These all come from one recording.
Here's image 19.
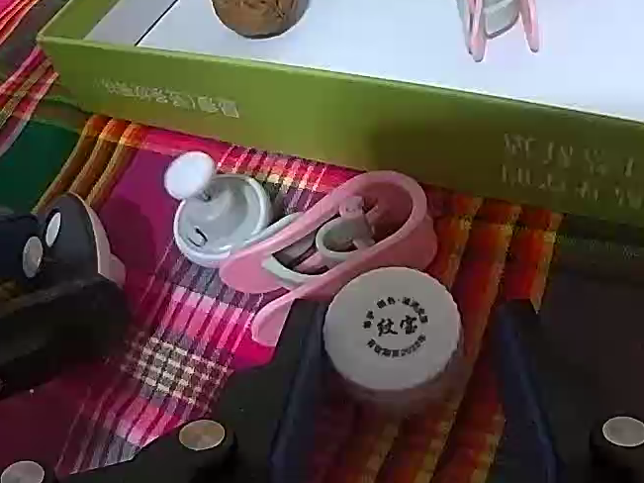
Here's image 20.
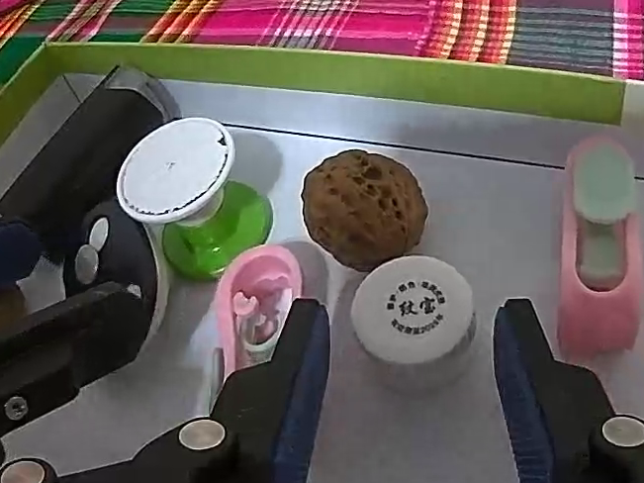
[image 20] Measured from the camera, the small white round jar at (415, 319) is 12.5 cm away.
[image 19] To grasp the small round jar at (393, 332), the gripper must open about 2.6 cm.
